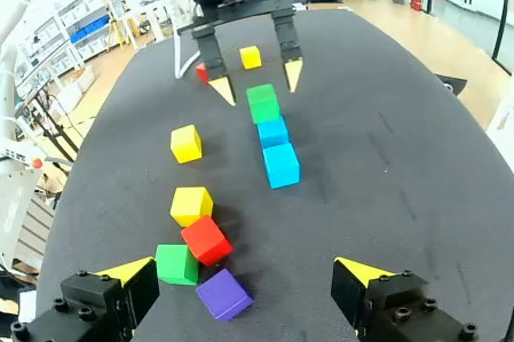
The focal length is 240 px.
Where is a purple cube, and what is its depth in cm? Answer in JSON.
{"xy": [222, 295], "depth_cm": 16.3}
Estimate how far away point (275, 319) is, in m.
0.172
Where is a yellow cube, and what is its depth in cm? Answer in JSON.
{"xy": [190, 206], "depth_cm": 21.5}
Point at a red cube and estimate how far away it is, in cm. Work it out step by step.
Position in the image: (204, 240)
Edges: (191, 251), (221, 231)
Size in the image = √((221 - 191)² + (251 - 231)²) = 36 px
Physical size ≈ 3.0 cm
Depth = focal length · physical size / size in the image = 240 · 3.0 / 36 = 20.0 cm
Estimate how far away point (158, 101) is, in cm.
39.5
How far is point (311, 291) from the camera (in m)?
0.181
